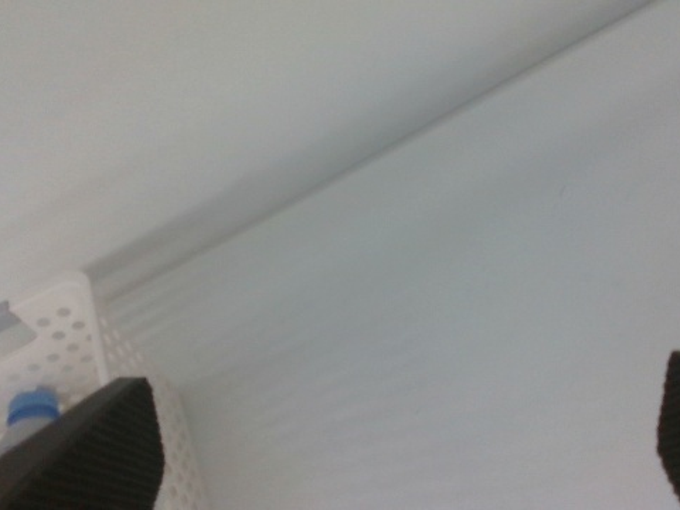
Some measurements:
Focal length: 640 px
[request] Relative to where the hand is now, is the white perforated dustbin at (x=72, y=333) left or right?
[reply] left
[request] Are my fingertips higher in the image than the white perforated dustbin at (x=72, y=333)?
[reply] no
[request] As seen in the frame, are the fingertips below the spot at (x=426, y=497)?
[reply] no
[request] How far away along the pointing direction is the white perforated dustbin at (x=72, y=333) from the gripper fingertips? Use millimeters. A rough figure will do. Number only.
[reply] 310
